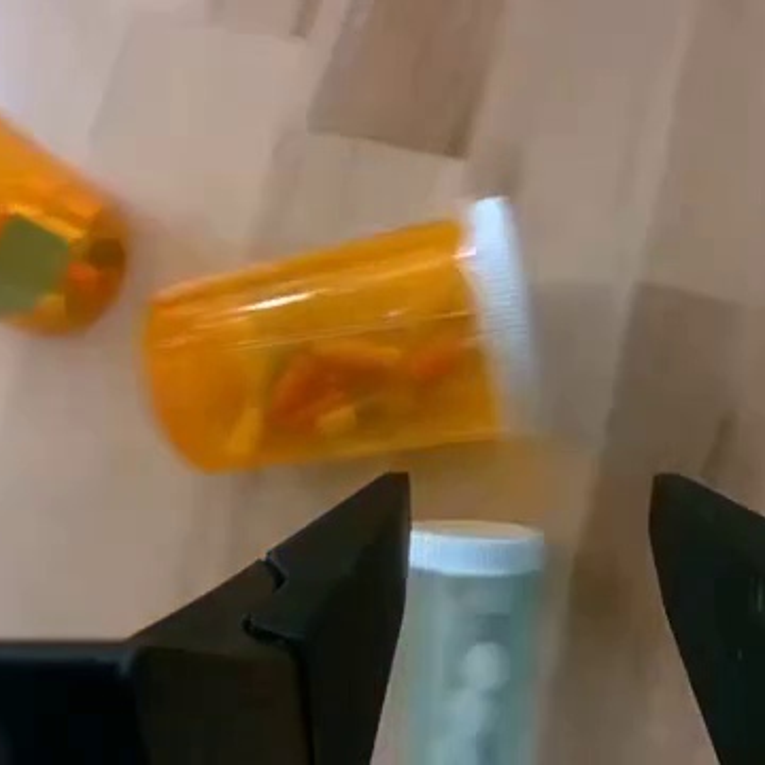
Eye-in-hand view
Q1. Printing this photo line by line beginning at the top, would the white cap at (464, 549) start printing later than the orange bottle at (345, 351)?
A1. yes

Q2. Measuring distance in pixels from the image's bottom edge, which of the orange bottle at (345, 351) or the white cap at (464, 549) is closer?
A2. the white cap

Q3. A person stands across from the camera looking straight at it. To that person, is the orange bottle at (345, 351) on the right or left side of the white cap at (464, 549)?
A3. right

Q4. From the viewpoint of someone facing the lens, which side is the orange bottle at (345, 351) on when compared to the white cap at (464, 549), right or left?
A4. right

